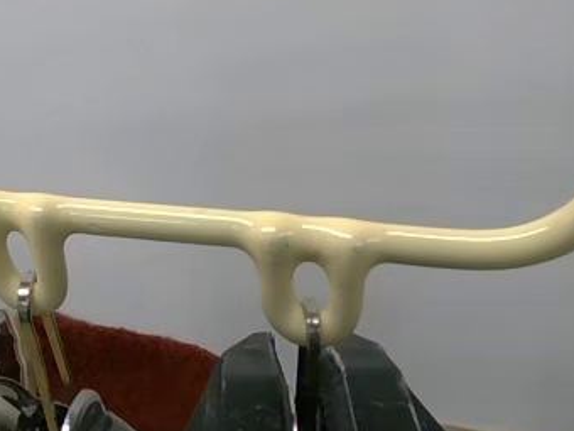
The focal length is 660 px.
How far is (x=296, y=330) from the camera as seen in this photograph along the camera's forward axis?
94 mm

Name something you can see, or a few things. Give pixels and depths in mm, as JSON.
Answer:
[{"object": "end clip", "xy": [311, 330], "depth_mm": 92}]

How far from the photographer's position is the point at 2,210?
0.329 ft

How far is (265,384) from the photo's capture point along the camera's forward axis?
78 mm

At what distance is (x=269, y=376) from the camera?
0.08 m
